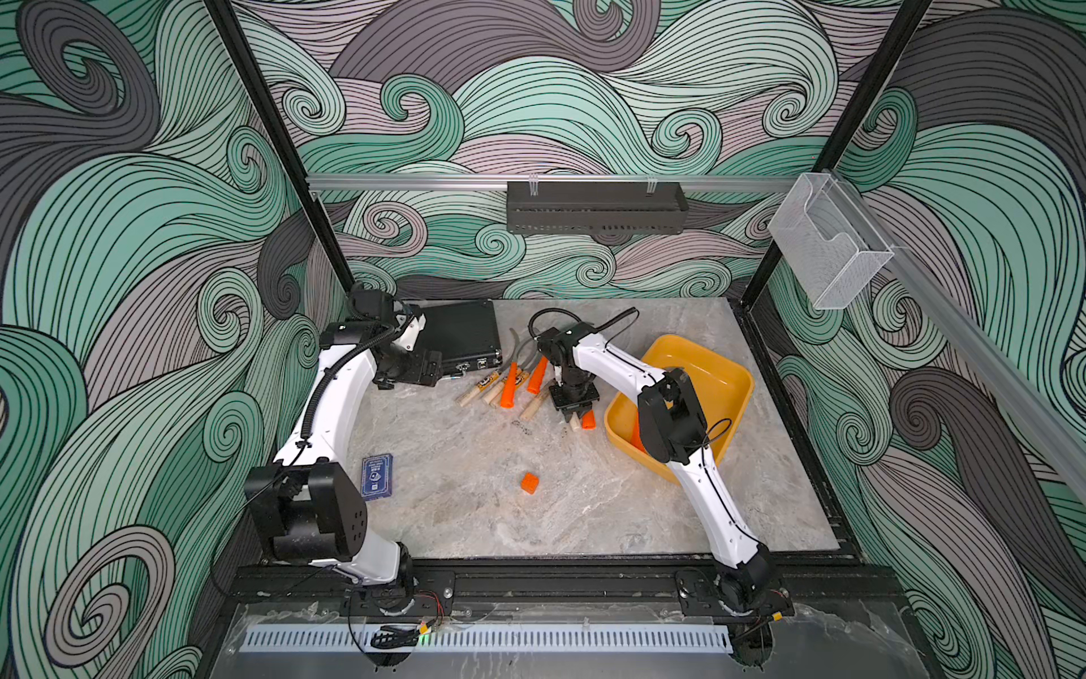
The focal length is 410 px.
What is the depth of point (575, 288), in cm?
124.3
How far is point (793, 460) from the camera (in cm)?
92.2
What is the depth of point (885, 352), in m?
0.800
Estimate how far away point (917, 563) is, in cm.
72.9
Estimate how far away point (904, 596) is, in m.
0.754
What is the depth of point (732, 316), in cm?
120.0
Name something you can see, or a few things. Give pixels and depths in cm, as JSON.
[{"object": "small orange block", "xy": [529, 482], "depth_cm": 85.9}, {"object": "black ribbed storage case", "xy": [453, 331], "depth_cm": 123.2}, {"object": "blue card pack", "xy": [376, 469], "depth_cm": 88.2}]
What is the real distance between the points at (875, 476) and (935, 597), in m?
0.205
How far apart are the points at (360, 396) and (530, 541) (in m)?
0.478
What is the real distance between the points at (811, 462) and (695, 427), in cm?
53.2
